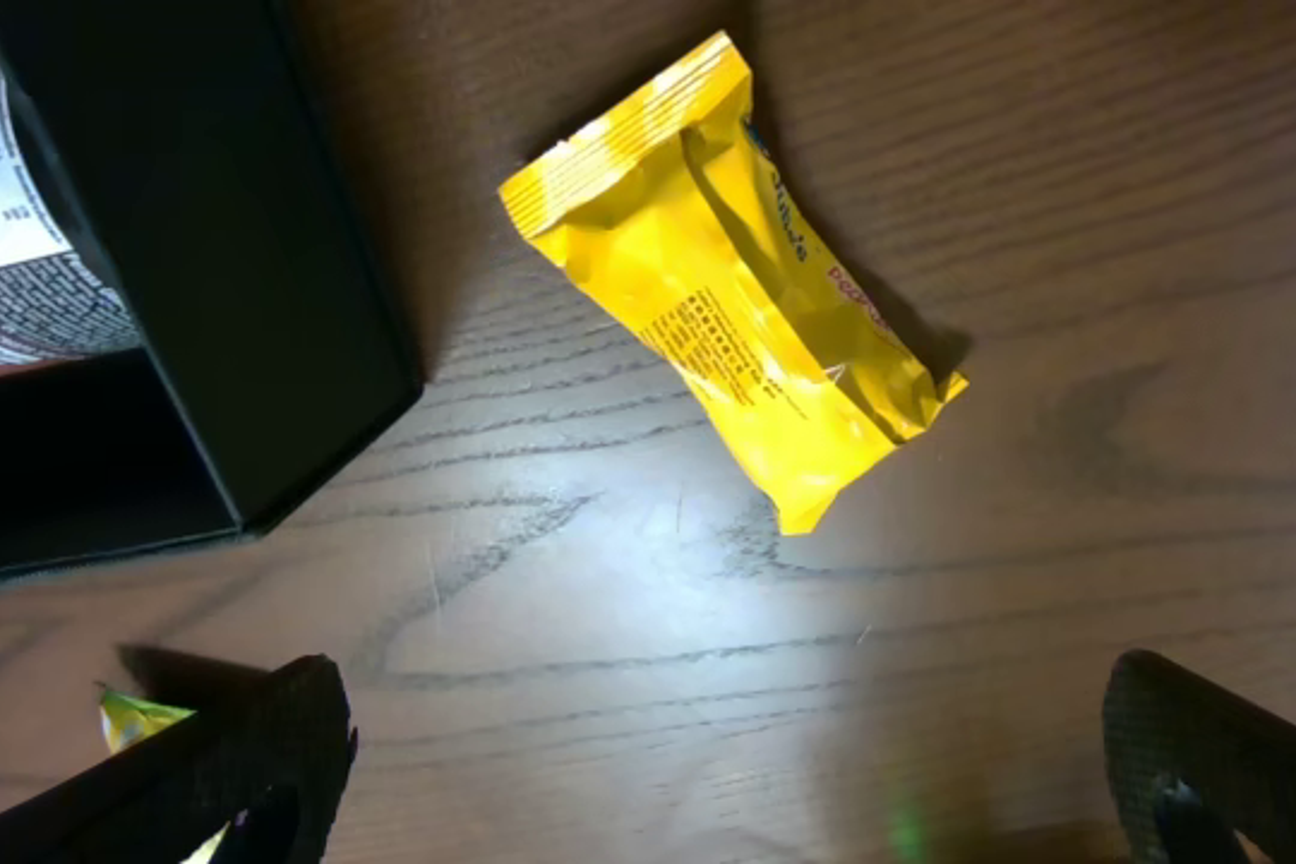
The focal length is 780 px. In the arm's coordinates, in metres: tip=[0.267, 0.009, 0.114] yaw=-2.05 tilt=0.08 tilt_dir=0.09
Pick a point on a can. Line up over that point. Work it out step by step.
Can: at (1, 217)
Going straight down, the gripper lands at: (732, 425)
Gap right in the image ≈ -0.128 m
Gap up in the image ≈ 0.052 m
Image right, in the arm's axes = (cos(yaw), sin(yaw)) = (cos(-2.05), sin(-2.05)) = (-0.461, -0.887)
Image up, in the arm's axes = (-sin(yaw), cos(yaw)) = (0.887, -0.461)
Move = gap right × image right + gap up × image up = -0.128 × (-0.461, -0.887) + 0.052 × (0.887, -0.461) = (0.105, 0.090) m
Goal = tip + move = (0.267, 0.009) + (0.105, 0.090) = (0.372, 0.099) m
Length of the move = √(0.105² + 0.090²) = 0.138 m
Lined up before moving (within 0.02 m)? 0.138 ≥ 0.02, so no
